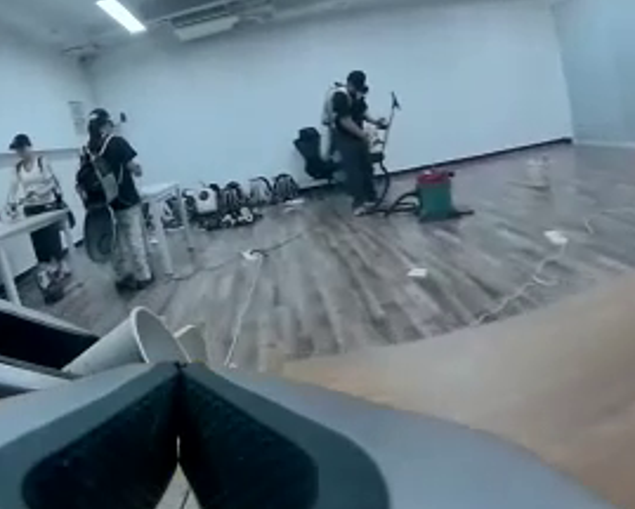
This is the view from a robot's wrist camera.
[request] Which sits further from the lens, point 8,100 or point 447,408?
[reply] point 8,100
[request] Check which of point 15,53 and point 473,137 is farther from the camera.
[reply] point 473,137
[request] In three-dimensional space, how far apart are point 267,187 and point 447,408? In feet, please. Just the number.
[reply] 17.4
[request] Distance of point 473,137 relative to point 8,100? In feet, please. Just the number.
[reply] 22.3
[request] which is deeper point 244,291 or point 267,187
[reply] point 267,187
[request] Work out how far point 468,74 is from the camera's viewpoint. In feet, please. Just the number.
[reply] 18.2
